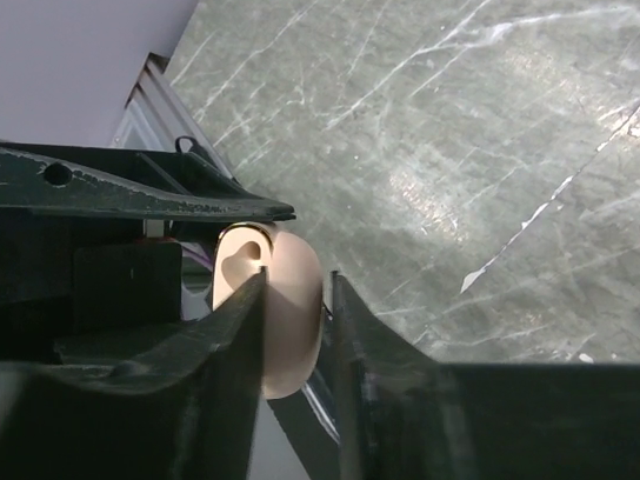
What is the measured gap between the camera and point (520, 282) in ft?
1.041

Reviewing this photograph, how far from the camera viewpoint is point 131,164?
195 millimetres

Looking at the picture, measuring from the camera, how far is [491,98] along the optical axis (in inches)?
13.25

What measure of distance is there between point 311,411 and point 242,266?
0.308m

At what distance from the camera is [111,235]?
20.5 cm

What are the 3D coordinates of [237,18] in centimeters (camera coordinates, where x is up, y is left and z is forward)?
(26.2, 9.8, 53.7)

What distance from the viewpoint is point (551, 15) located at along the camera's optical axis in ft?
1.025

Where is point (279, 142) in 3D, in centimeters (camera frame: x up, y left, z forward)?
(10.1, 4.2, 47.7)

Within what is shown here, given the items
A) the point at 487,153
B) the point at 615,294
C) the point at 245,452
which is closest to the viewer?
the point at 245,452

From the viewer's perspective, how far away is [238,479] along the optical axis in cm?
9.8

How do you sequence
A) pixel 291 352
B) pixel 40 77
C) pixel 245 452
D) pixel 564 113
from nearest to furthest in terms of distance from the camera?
1. pixel 245 452
2. pixel 291 352
3. pixel 564 113
4. pixel 40 77

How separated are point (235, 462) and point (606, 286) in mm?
272

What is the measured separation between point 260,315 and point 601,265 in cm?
24.8

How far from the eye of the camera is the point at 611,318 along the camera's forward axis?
0.282 meters

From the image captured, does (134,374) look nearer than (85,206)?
Yes

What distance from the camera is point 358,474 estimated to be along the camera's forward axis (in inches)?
2.71

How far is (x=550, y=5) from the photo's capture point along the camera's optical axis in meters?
0.313

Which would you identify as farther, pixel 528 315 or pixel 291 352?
pixel 528 315

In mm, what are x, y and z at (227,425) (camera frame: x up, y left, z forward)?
(-34, 17, 85)

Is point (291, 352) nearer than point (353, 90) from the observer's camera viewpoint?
Yes

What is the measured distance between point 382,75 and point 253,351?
1.111 feet

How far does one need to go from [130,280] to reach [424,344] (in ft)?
0.772
